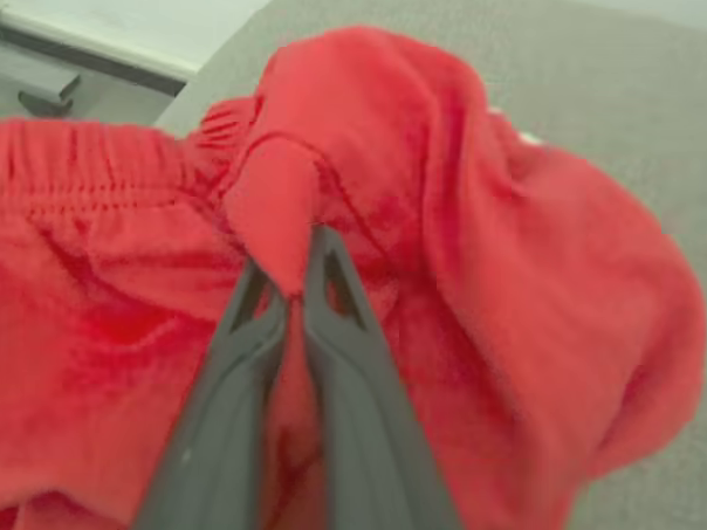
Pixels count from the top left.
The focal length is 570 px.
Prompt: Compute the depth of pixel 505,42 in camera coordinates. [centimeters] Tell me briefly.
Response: Seen from the camera, pixel 505,42 lies at a depth of 29.7 centimeters.

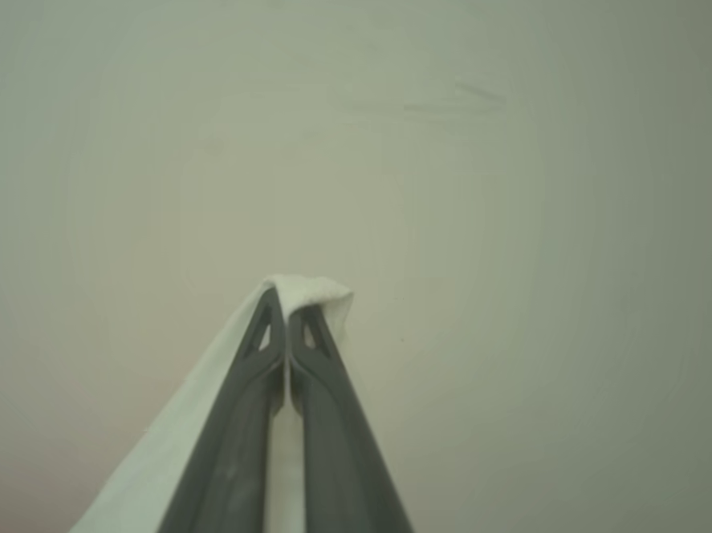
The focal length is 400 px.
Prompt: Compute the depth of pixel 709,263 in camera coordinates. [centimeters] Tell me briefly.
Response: Seen from the camera, pixel 709,263 lies at a depth of 29.0 centimeters.

